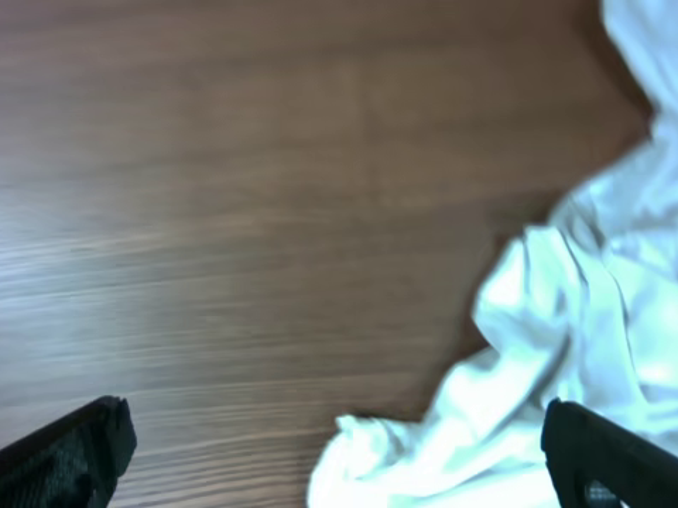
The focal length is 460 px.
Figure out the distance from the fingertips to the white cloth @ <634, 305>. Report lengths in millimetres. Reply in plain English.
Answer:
232 mm, roughly.
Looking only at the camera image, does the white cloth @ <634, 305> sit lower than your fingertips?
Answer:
No.
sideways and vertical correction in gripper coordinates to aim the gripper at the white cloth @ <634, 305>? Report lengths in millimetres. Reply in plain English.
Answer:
The gripper should go 166 mm to the right and 62 mm down.
